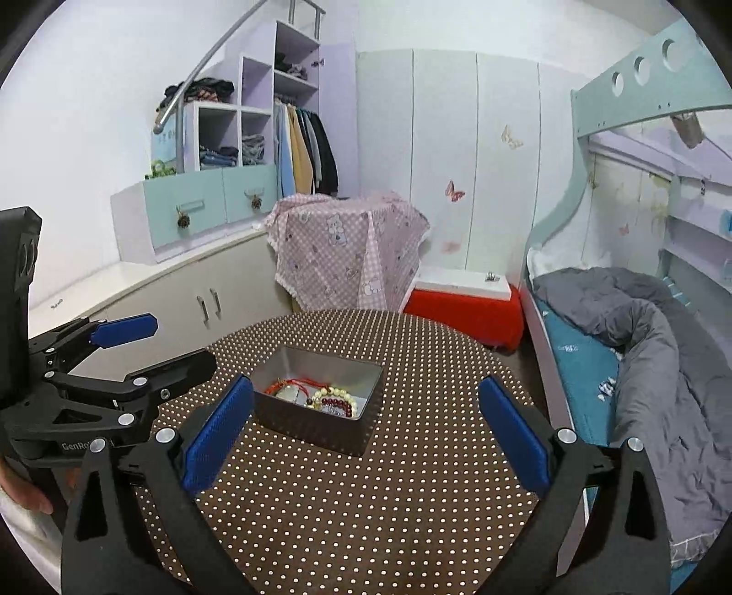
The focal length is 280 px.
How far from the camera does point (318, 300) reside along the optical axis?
1.261 metres

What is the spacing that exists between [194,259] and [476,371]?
0.877m

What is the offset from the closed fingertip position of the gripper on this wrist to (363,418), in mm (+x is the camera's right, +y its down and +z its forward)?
(-2, 80, 129)

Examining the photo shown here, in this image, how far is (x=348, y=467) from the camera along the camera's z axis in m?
0.263

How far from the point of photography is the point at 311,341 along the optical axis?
0.487m

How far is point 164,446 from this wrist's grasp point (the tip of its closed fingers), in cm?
9.2

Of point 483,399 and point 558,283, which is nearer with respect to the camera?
point 483,399

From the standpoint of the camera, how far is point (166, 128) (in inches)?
31.10

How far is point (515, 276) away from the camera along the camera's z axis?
5.286ft

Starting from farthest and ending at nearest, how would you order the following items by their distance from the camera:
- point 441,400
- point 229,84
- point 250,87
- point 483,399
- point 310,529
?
point 250,87 > point 229,84 > point 441,400 > point 310,529 > point 483,399

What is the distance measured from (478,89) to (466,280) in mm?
1168

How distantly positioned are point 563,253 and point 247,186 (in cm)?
178.6

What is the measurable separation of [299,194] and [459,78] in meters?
1.185

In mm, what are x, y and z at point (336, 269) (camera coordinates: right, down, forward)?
(-119, -122, 1177)

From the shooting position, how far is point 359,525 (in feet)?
0.652

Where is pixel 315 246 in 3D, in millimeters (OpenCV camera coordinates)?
(-209, -223, 1181)

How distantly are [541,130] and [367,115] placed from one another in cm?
107.4

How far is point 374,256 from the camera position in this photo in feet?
3.537

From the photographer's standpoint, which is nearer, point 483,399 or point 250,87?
point 483,399

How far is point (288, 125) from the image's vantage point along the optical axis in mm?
1181

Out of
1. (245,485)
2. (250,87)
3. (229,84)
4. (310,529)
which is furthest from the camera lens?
(250,87)

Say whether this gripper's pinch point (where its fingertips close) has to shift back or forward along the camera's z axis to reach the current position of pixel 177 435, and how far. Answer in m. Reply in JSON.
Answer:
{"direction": "back", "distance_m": 0.066}

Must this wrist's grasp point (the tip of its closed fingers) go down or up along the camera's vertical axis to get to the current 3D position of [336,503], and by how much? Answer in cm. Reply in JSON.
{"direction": "down", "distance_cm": 16.3}

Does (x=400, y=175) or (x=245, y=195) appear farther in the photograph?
(x=400, y=175)

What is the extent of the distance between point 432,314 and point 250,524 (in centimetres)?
142.7

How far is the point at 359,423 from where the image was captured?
250mm

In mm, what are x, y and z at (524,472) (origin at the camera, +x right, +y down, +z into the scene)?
(49, 53, 64)
